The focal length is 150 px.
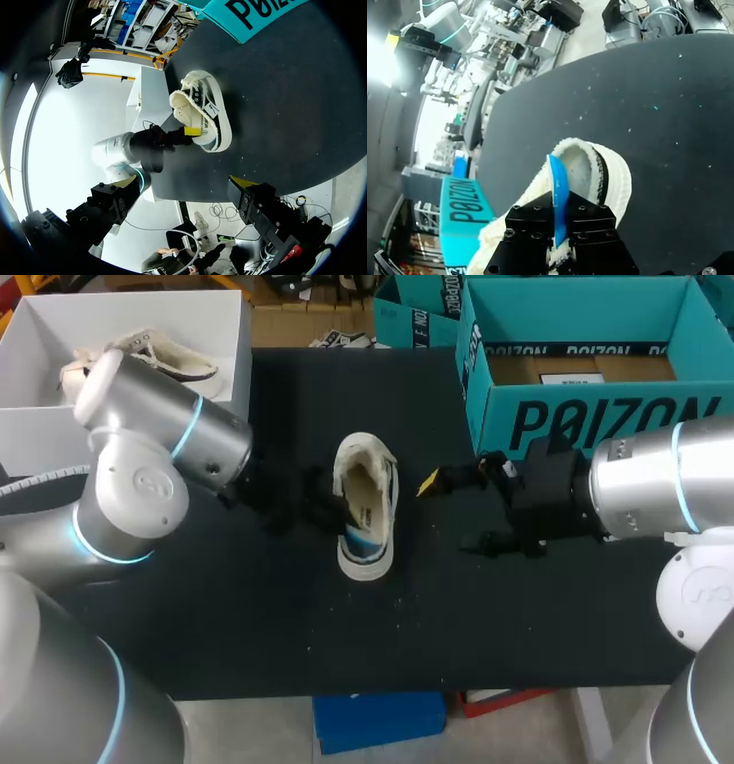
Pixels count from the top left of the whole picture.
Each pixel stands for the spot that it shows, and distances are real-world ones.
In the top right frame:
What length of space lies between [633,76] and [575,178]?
12.7cm

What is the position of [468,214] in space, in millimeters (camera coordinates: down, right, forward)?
(197, -214, 318)

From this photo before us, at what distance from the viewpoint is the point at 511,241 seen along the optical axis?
0.206 feet

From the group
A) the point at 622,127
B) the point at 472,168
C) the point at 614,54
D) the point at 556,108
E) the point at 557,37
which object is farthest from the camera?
the point at 557,37

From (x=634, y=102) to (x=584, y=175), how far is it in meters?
0.09

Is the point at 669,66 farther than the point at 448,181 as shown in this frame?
No

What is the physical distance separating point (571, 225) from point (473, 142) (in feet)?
4.07

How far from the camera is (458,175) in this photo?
120.1 cm

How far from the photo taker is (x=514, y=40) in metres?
1.75

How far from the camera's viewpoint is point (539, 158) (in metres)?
0.25

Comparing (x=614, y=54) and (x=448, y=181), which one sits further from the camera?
(x=448, y=181)

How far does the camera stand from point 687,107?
9.1 centimetres

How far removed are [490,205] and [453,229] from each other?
0.17m

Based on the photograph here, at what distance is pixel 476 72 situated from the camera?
11.118ft

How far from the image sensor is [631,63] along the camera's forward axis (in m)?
0.15

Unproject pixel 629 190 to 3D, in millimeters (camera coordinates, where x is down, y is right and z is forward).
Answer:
(47, 69, 116)

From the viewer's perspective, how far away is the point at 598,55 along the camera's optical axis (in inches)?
7.69
